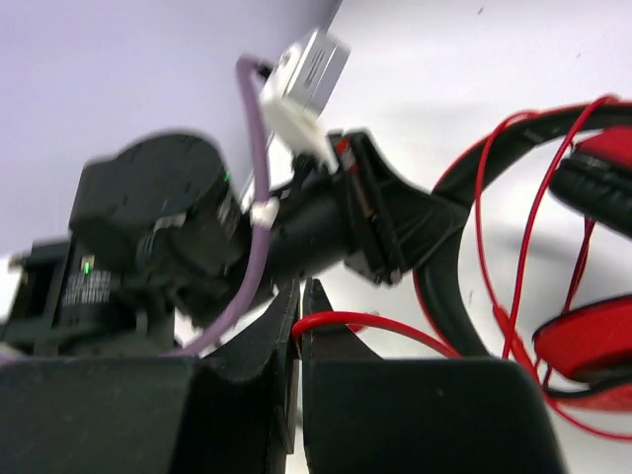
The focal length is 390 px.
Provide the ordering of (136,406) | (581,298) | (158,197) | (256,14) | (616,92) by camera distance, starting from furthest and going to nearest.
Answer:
(256,14) > (616,92) > (581,298) > (158,197) > (136,406)

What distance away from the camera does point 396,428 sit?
30 millimetres

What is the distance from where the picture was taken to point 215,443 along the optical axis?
3.9 cm

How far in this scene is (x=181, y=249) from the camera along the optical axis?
171 mm

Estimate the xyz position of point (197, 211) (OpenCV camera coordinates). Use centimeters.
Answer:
(-5.0, -1.2, 16.1)

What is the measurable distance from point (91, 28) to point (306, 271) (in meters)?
0.540

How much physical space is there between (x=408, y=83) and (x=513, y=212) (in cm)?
24.9

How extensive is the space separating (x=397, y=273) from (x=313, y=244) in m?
0.059

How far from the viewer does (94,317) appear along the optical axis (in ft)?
0.658

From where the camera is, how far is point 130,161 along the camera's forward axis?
0.576 feet

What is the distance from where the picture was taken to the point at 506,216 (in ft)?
1.212

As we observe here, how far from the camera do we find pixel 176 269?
18.1 cm

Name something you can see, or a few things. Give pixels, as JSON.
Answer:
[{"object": "thin red cable", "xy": [375, 322]}]

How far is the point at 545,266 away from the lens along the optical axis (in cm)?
33.0

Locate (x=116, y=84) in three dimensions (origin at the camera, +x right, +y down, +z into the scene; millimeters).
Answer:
(-301, -232, 576)

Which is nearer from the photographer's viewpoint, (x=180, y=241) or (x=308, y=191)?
(x=180, y=241)

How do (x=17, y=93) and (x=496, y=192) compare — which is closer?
(x=496, y=192)

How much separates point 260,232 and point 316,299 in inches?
2.85
